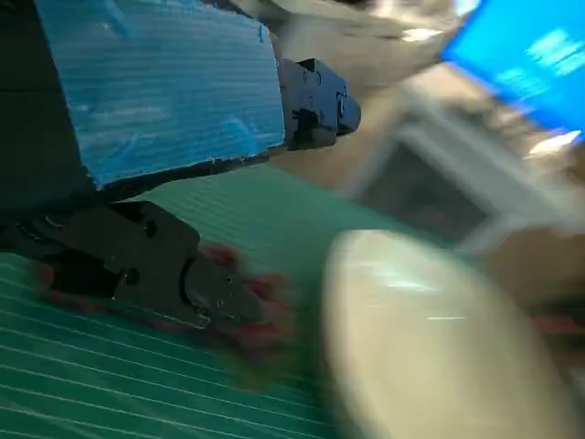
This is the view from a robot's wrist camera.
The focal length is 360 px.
Operator: is pixel column 154, row 201 nearer to camera compared to pixel column 547, row 44
(yes/no)
Robot: Yes
Operator: More than 230 centimeters between the camera and pixel column 526, row 69? (yes/no)
Robot: No
Operator: From the camera, how far is pixel column 220, row 416?
Robot: 22.3 centimeters
Operator: How far off is pixel column 392, row 391 from whoever took this picture?
Robot: 28.6 centimeters
Operator: Given pixel column 49, row 276 and pixel column 542, row 23, return the one farther from the camera.
Robot: Pixel column 542, row 23
Operator: Between pixel column 154, row 201 and pixel column 392, row 391, what's the distance?
Robot: 26.4 centimeters
